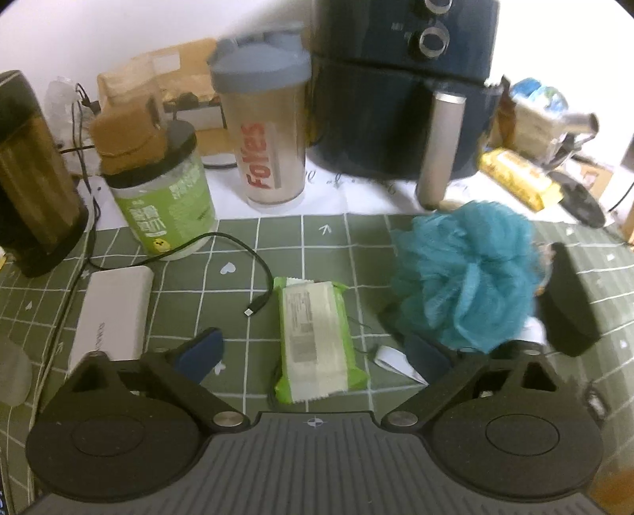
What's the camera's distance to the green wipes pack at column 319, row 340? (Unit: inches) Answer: about 8.1 inches
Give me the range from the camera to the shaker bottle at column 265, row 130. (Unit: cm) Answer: about 24.3 centimeters
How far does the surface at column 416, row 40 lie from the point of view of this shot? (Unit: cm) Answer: about 23.5 centimeters
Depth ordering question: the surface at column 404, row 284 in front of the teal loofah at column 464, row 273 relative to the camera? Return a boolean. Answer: false
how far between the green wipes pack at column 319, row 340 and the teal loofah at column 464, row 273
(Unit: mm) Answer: about 112 millimeters
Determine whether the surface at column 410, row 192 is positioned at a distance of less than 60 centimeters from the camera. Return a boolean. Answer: true
